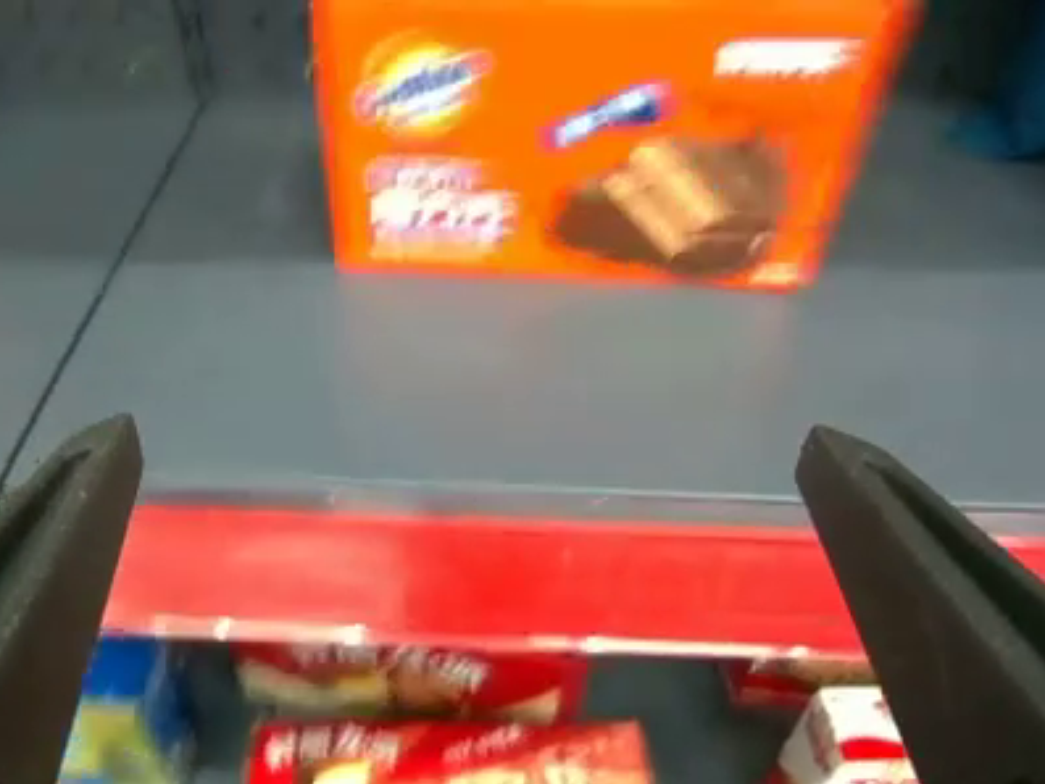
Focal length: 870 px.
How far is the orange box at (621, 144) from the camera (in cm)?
31.3
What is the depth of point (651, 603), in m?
0.260
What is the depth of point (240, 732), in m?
0.619
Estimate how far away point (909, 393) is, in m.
0.289
